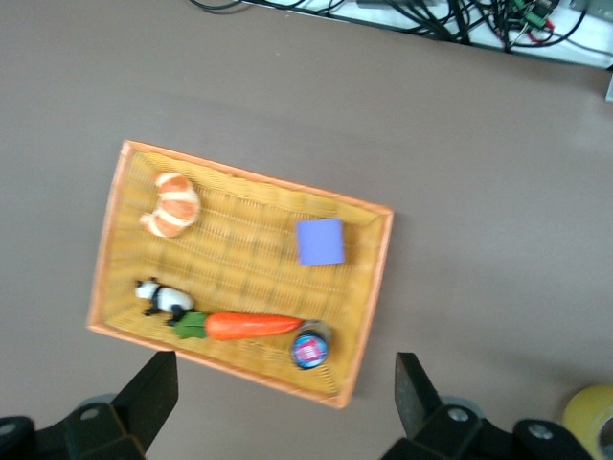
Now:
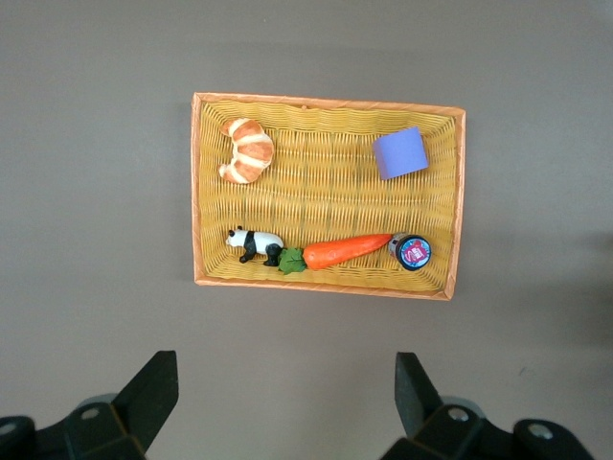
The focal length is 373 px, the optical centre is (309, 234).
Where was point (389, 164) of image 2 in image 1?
[304, 251]
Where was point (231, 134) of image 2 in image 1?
[158, 186]
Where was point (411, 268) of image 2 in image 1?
[302, 367]
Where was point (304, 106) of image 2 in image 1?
[230, 174]
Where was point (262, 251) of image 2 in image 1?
[167, 309]
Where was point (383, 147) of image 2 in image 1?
[301, 232]
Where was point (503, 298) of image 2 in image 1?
hidden
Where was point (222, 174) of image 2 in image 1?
[141, 223]
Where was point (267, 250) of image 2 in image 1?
[171, 309]
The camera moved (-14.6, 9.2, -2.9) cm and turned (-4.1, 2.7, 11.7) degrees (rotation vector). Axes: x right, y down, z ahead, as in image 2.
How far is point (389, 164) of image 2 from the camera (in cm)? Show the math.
In image 1: (304, 251)
Lens distortion: small
With the camera's turn undone = (304, 251) rotated by (4.1, -2.7, -11.7) degrees = (287, 227)
Disparity in x = 287 - 389 = -102 px
Pixels from centre = 287 - 309 = -22 px
Depth = (focal length × move right - pixels from centre × move ahead) / disparity = (373 × (-14.6) - (-22) × (-2.9)) / (-102) = (-5445.8 - 63.8) / (-102) = -5509.6 / (-102) = 54.0 cm
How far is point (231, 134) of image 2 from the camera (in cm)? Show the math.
In image 1: (158, 186)
Lens distortion: small
With the camera's turn undone = (158, 186) rotated by (4.1, -2.7, -11.7) degrees = (126, 192)
Disparity in x = 126 - 231 = -105 px
Pixels from centre = 126 - 309 = -183 px
Depth = (focal length × move right - pixels from centre × move ahead) / disparity = (373 × (-14.6) - (-183) × (-2.9)) / (-105) = (-5445.8 - 530.7) / (-105) = -5976.5 / (-105) = 56.9 cm
